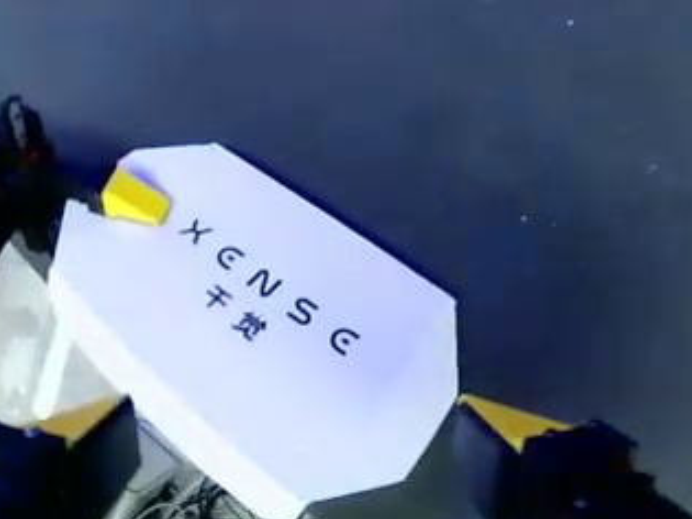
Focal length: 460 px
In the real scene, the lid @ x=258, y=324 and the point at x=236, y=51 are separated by 22.7 cm, point to point.
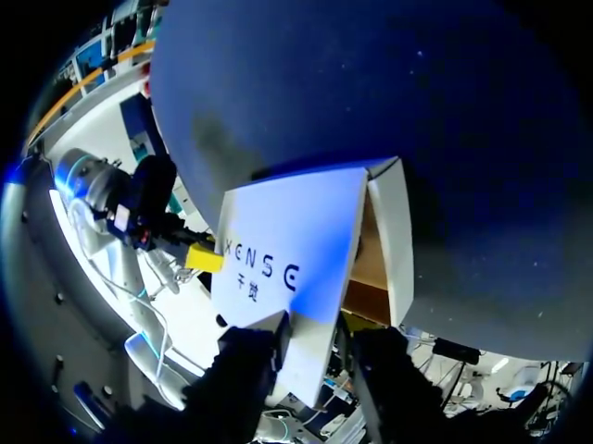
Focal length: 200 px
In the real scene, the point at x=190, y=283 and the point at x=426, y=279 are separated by 340.6 cm, point to point.
